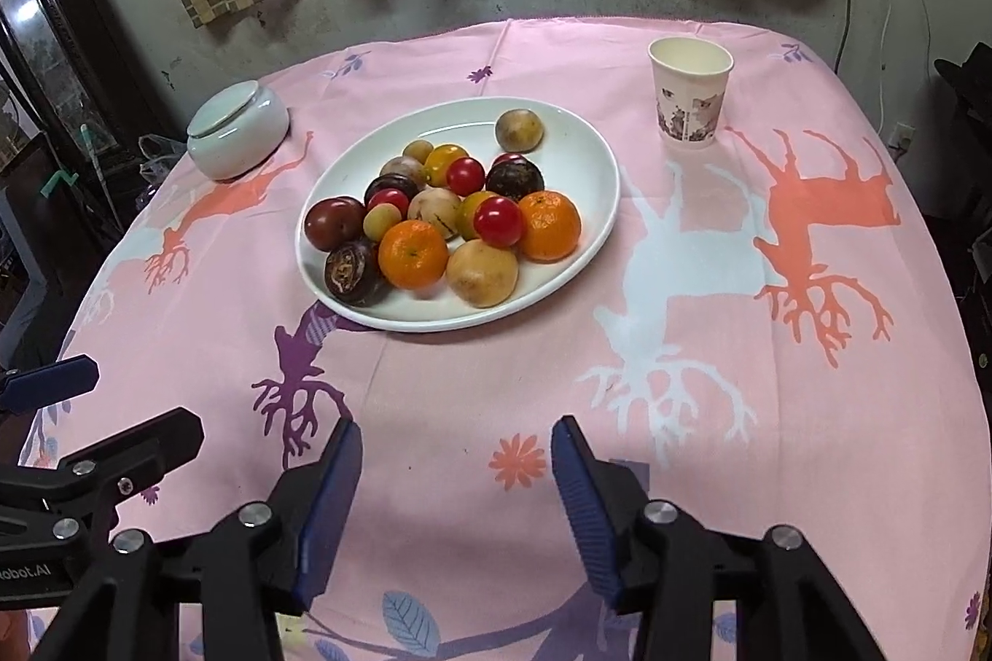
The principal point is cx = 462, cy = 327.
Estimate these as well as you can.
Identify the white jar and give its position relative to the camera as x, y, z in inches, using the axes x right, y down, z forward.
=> (-10.0, -8.9, 17.7)
